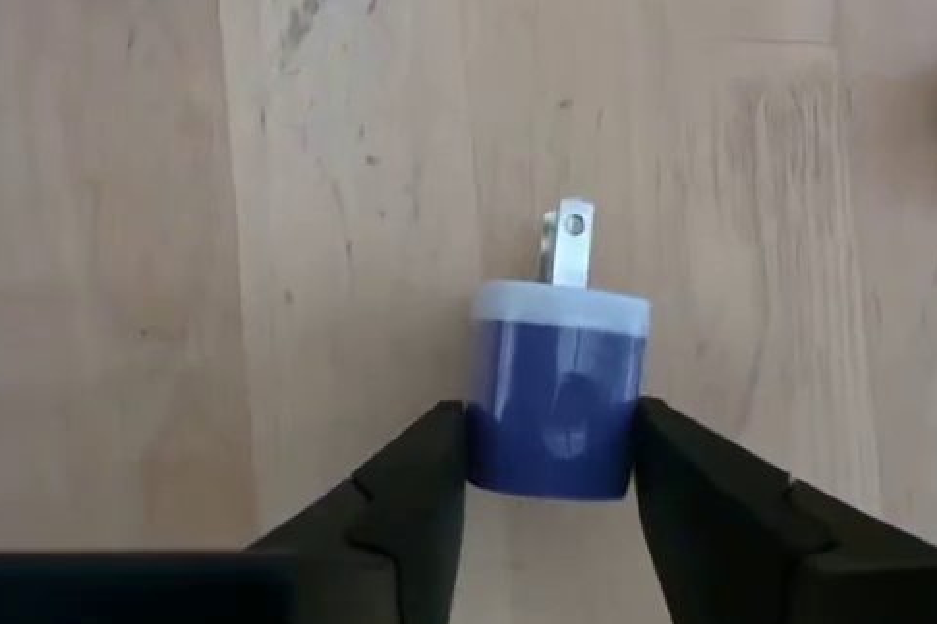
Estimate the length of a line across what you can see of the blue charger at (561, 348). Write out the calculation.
Real span ≈ 2.7 cm
Opposite edges: (475, 342), (643, 354)
Span in pixels = sqrt((643 - 475)^2 + (354 - 342)^2) = 168 px
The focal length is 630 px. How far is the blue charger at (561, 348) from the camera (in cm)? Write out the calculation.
Distance from the camera = focal length * real span / span in pixels = 630 * 2.7 / 168 = 10.1 cm
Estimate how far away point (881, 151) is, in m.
0.155
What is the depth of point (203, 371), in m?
0.114
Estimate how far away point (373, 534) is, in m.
0.062
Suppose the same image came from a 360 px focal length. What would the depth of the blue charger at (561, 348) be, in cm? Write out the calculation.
Distance from the camera = focal length * real span / span in pixels = 360 * 2.7 / 168 = 5.8 cm
